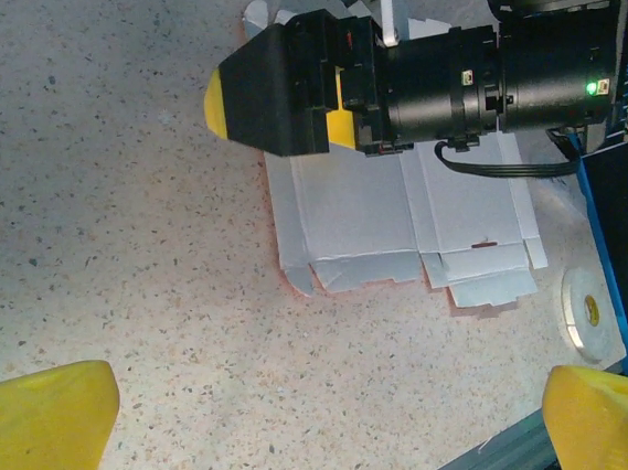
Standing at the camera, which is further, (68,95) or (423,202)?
(423,202)

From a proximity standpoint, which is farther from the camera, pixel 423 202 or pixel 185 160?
pixel 423 202

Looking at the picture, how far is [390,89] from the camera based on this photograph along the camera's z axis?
0.221 m

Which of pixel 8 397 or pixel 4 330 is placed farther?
pixel 4 330

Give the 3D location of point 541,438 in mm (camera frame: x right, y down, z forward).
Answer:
(242, 216, 451)

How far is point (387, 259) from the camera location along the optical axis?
0.371 meters

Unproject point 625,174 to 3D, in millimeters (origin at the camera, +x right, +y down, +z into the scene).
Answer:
(498, -96, 670)

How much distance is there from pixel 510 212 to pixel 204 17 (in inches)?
15.78

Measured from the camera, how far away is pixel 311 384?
298 millimetres

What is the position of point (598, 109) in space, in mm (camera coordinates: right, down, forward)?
(130, -57, 191)

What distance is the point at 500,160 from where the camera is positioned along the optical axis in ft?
1.736

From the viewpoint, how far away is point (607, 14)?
17.7cm

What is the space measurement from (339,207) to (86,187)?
18.5cm

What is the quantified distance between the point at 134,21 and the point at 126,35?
0.54 inches

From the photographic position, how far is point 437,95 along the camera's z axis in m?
0.214

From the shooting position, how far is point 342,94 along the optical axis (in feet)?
0.678

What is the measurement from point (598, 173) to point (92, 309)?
0.770 metres

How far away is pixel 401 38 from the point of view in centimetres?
23.3

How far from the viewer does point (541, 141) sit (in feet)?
2.019

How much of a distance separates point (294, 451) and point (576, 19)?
284mm

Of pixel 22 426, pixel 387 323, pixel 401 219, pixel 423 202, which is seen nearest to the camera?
pixel 22 426

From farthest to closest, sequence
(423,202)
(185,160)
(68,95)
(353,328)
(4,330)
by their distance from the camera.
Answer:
1. (423,202)
2. (353,328)
3. (185,160)
4. (68,95)
5. (4,330)

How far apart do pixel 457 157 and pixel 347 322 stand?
0.251 m
